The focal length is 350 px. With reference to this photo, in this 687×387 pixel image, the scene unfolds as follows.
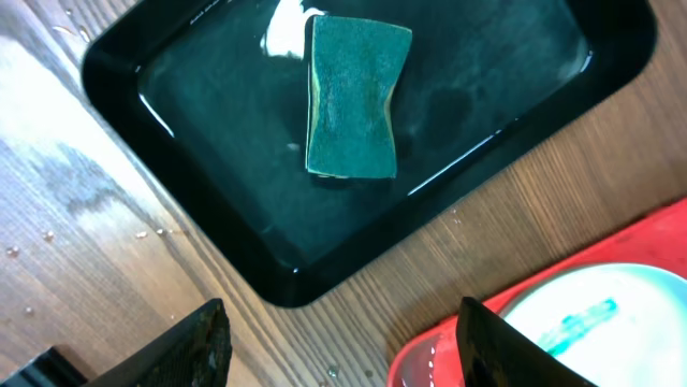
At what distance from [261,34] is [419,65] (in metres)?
0.101

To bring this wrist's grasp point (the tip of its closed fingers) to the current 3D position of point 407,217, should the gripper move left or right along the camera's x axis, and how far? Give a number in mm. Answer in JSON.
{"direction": "right", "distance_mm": 42}

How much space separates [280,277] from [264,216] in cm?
4.4

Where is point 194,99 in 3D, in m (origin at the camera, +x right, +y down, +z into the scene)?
(-0.096, -0.061, 0.223)

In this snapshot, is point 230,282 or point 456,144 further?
point 230,282

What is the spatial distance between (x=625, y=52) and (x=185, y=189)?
27.1 centimetres

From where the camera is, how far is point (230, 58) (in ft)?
0.715

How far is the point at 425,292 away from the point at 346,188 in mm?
101

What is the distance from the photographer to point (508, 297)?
262 mm

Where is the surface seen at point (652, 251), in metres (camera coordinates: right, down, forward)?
(0.229, 0.042, 0.257)

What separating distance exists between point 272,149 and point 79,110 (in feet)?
0.416

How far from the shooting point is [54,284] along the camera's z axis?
0.254 meters

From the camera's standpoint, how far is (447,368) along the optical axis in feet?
0.909

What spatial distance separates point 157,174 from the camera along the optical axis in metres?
0.197

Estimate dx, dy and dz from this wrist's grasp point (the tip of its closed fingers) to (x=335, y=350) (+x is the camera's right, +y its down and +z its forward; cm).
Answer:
(-0.6, 8.9, 17.7)

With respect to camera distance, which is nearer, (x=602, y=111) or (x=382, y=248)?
(x=382, y=248)

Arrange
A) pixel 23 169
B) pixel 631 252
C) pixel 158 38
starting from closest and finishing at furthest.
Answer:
pixel 158 38, pixel 23 169, pixel 631 252

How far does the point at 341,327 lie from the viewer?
268mm

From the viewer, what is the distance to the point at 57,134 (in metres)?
0.227

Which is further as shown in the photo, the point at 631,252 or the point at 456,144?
the point at 631,252

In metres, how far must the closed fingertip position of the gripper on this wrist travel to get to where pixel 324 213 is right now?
0.149

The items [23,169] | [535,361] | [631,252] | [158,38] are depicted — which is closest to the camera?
[535,361]

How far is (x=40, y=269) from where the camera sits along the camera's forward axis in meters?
0.250

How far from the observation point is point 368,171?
206mm

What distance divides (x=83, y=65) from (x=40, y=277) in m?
0.172

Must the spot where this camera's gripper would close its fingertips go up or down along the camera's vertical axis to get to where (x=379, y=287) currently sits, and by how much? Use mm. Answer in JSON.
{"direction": "down", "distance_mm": 36}

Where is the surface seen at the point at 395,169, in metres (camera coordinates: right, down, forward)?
(0.031, -0.015, 0.211)
